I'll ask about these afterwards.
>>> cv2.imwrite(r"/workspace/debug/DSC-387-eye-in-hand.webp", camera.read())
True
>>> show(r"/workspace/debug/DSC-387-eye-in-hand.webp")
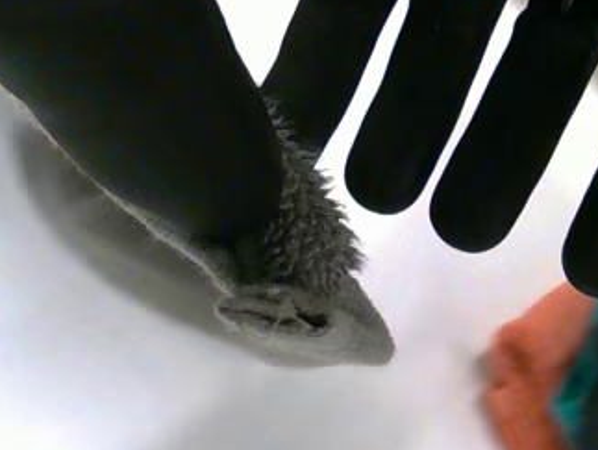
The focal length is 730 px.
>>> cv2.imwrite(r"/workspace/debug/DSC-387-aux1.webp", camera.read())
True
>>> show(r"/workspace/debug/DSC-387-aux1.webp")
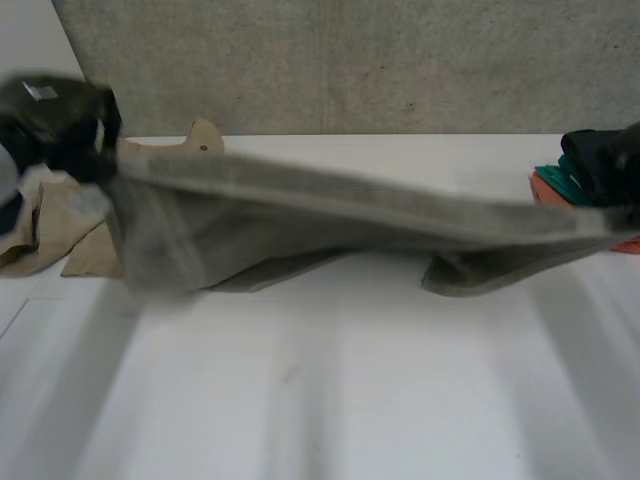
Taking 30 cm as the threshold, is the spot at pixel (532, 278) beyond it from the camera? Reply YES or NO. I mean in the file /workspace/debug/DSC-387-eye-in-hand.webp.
YES
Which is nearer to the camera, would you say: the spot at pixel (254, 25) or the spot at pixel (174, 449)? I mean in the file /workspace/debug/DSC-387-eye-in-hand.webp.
The spot at pixel (174, 449), it seems.
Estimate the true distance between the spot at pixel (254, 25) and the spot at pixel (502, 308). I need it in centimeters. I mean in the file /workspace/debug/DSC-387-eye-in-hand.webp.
That's roughly 25.9 cm.
